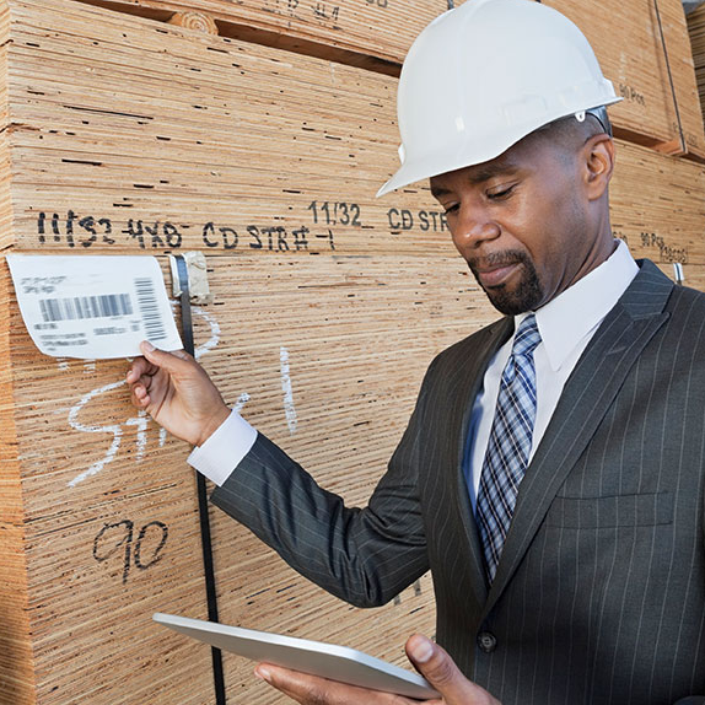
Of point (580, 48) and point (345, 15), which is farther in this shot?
point (345, 15)

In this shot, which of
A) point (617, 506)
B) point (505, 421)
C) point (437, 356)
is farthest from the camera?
point (437, 356)

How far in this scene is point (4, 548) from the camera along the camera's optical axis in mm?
1021

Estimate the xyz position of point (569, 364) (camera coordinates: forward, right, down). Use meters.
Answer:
(1.10, 0.30, 0.02)

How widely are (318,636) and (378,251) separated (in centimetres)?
70

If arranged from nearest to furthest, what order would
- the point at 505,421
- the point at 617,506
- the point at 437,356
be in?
the point at 617,506 < the point at 505,421 < the point at 437,356

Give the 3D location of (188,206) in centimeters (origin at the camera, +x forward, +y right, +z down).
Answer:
(118, -25, -22)

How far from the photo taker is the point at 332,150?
139 centimetres

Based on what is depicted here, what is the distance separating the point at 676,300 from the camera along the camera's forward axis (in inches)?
41.4

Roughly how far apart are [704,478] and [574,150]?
0.46m

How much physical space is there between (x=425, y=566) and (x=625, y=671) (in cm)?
45

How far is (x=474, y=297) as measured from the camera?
1688mm

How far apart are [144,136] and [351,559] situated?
720mm

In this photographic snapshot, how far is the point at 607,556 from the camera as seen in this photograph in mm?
951

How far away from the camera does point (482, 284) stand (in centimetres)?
110

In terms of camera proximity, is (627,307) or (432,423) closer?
(627,307)

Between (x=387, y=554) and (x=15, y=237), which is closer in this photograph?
(x=15, y=237)

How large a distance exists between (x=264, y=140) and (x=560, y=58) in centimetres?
48

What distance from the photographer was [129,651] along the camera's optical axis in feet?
3.57

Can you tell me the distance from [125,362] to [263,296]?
0.26 metres

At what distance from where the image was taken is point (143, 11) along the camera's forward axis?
1.17m

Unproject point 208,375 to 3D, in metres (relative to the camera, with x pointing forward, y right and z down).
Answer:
(1.17, -0.21, 0.03)

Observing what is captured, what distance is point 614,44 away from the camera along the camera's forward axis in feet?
6.86
